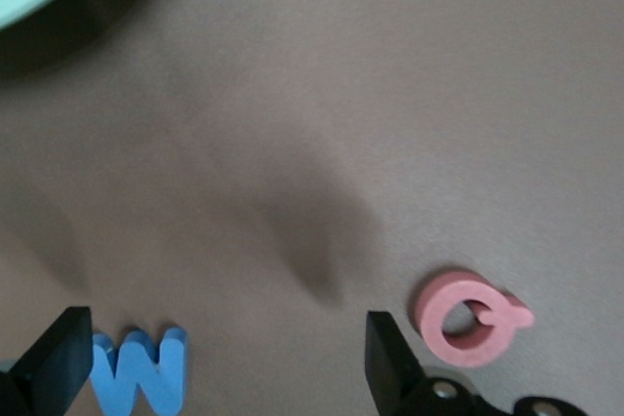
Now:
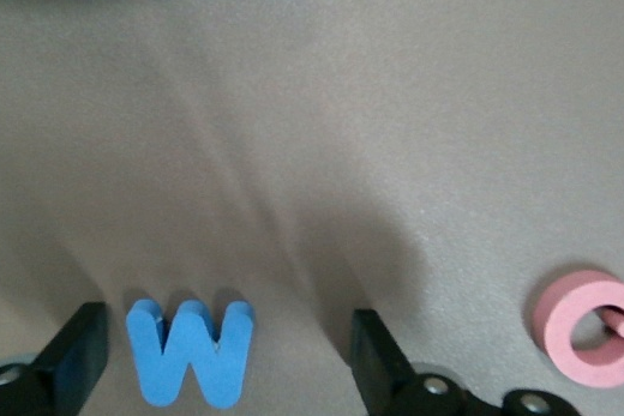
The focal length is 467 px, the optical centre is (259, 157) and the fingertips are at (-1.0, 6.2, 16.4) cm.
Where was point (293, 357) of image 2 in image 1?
[225, 368]
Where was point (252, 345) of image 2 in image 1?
[187, 362]
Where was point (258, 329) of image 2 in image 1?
[192, 348]
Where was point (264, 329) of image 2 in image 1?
[197, 347]
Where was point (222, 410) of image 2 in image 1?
out of view
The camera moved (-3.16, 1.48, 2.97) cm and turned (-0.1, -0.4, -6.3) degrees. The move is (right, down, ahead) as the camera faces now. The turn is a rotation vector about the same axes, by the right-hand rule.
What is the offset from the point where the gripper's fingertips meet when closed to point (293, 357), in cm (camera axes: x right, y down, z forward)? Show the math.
Match in image 1: (225, 368)
Lens distortion: small
Without the rotation = (225, 368) rotated by (0.1, 0.4, 6.3) degrees = (205, 362)
Parallax in x = 205 − 293 = -88 px
Pixels from centre = 205 − 259 = -54 px
Depth = (focal length × move right − pixels from centre × move ahead) / parallax = (467 × (-3.16) − (-54) × 2.97) / (-88) = (-1475.72 − (-160.38)) / (-88) = -1315.34 / (-88) = 14.9 cm
Right of the camera = (x − centre x) × depth / focal length = (293 − 259) × 14.9 / 467 = 1.1 cm
Down from the camera = (y − centre y) × depth / focal length = (357 − 157) × 14.9 / 467 = 6.4 cm
From the fingertips = (right, down, depth) − fingertips = (1.1, 6.4, 14.9) − (-1.0, 6.2, 16.4) = (2.1, 0.2, -1.5) cm
Between the fingers? maybe
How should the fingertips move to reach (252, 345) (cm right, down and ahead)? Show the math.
Match in image 1: (187, 362)
Lens distortion: small
Without the rotation = (187, 362) rotated by (0.1, 0.4, 6.3) degrees = (168, 352)
Parallax in x = 168 − 252 = -84 px
Pixels from centre = 168 − 259 = -91 px
Depth = (focal length × move right − pixels from centre × move ahead) / parallax = (467 × (-3.16) − (-91) × 2.97) / (-84) = (-1475.72 − (-270.27)) / (-84) = -1205.45 / (-84) = 14.4 cm
Right of the camera = (x − centre x) × depth / focal length = (252 − 259) × 14.4 / 467 = -0.2 cm
Down from the camera = (y − centre y) × depth / focal length = (345 − 157) × 14.4 / 467 = 5.8 cm
From the fingertips = (right, down, depth) − fingertips = (-0.2, 5.8, 14.4) − (-1.0, 6.2, 16.4) = (0.8, -0.4, -2.0) cm
Between the fingers? yes
